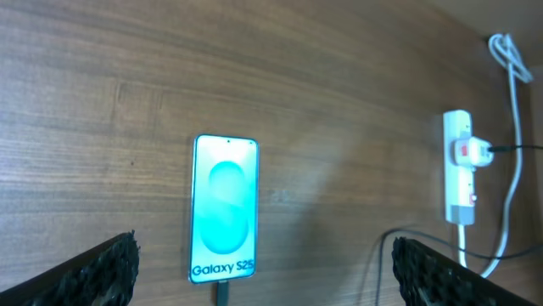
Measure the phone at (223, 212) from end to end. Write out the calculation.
True size: about 14.3 cm
Endpoints: (221, 280), (227, 137)
Apparent size = sqrt((227 - 221)^2 + (280 - 137)^2) = 143 px
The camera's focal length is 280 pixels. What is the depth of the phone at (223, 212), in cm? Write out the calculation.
Depth = focal length * true size / apparent size = 280 * 14.3 / 143 = 28.0 cm
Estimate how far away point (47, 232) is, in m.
0.216
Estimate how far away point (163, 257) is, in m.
0.255
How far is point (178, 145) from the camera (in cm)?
27.3
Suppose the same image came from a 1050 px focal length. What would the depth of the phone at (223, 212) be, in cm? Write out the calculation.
Depth = focal length * true size / apparent size = 1050 * 14.3 / 143 = 105.0 cm
